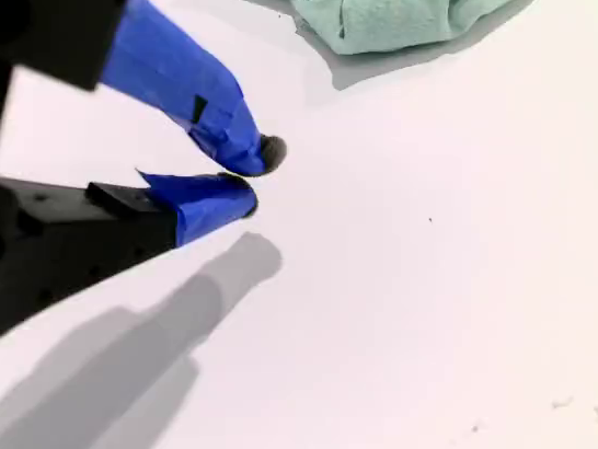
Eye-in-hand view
Assess if pixel [355, 70] is at a larger distance from the camera than pixel [565, 286]. Answer yes or no. yes
In the actual world, pixel [355, 70] is how far from pixel [565, 286] in centimetres? Roughly is fine. Say it as you would aloud. ten centimetres
Depth check: which is nearer the camera, pixel [333, 56] or pixel [447, 444]? pixel [447, 444]
Say the depth of pixel [410, 42]. Answer in centimetres. Roughly is fine. Say it as you would aloud. sixteen centimetres
ok so pixel [565, 344] and pixel [483, 9], which one is further away from the camera in this shot pixel [483, 9]
